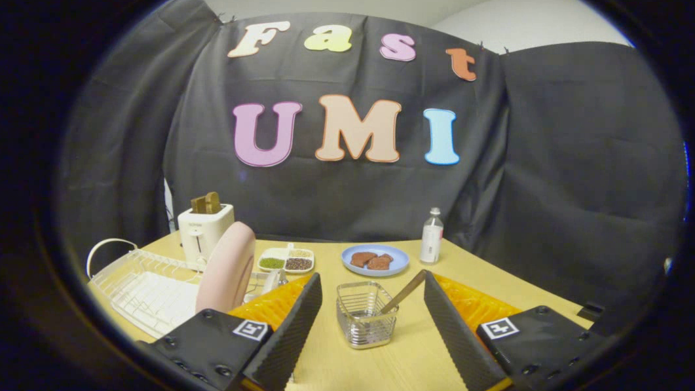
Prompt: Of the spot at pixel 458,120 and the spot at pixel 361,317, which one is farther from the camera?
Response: the spot at pixel 458,120

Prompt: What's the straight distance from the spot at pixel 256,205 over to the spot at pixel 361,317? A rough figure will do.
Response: about 74 centimeters

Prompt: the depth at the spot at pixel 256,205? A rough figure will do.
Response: about 85 centimeters

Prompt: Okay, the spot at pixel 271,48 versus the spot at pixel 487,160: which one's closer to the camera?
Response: the spot at pixel 271,48

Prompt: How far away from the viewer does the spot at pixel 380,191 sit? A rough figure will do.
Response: about 95 centimeters

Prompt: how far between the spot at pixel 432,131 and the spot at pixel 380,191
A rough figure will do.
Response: about 43 centimeters

